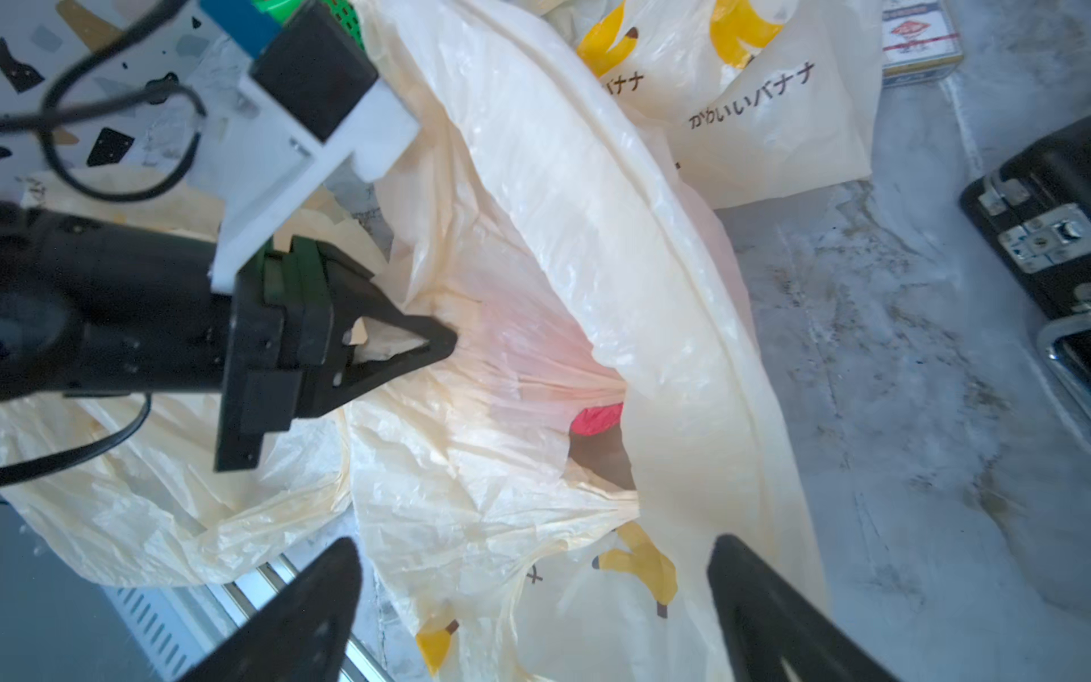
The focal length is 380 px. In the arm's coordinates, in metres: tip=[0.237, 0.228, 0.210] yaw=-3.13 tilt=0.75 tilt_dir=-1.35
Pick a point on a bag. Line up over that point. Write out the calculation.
Bag: at (551, 249)
Spot straight below the gripper: (580, 499)
Offset right in the picture ≈ 0.000 m
Offset up in the picture ≈ 0.087 m
Picture right, in the arm's axes = (cos(yaw), sin(yaw)) = (cos(-3.13), sin(-3.13)) = (-1.000, -0.012)
Picture up, in the arm's axes = (-sin(yaw), cos(yaw)) = (0.012, -1.000)
Move = offset right · picture right + offset up · picture up = 0.000 · (-1.000, -0.012) + 0.087 · (0.012, -1.000) = (0.001, -0.087) m
Target = tip + move = (0.237, 0.228) + (0.001, -0.087) = (0.238, 0.141) m
Length of the move = √(0.001² + (-0.087)²) = 0.087 m
Lined up before the move (within 0.02 m)? 0.087 ≥ 0.02, so no
